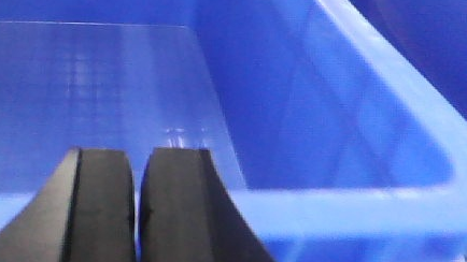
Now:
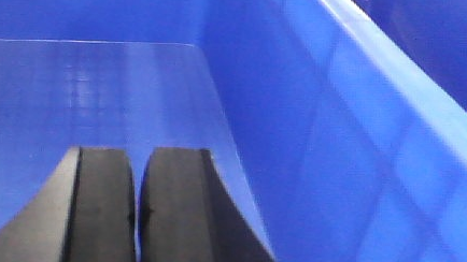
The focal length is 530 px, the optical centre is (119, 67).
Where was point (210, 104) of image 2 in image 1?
[201, 82]
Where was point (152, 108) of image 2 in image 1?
[146, 86]
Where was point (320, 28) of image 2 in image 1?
[297, 3]
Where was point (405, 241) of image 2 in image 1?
[364, 186]
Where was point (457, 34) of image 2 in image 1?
[430, 12]
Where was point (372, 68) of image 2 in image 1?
[339, 36]
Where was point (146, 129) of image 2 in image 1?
[141, 104]
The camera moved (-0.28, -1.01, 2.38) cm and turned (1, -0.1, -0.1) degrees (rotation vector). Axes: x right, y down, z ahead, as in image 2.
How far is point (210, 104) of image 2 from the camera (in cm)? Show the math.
Same point in image 1: (201, 82)
Lens distortion: small
Corrected for the turn = (201, 82) rotated by (-1, 0.1, 0.1) degrees = (202, 91)
Parallax in y = 91 - 104 = -13 px
Pixels from centre = 91 - 67 = 24 px
Depth = (focal length · move down - pixels from centre · move ahead) / parallax = (530 · (-1.01) - 24 · 2.38) / (-13) = (-535.3 - 57.12) / (-13) = -592.42 / (-13) = 45.6 cm
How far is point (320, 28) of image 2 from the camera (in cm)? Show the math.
Same point in image 1: (297, 3)
Lens distortion: small
Corrected for the turn = (297, 3) rotated by (-1, 0.1, 0.1) degrees = (298, 13)
Parallax in x = 298 - 320 = -22 px
Pixels from centre = 298 - 119 = 179 px
Depth = (focal length · move right - pixels from centre · move ahead) / parallax = (530 · (-0.28) - 179 · 2.38) / (-22) = (-148.4 - 426.02) / (-22) = -574.42 / (-22) = 26.1 cm
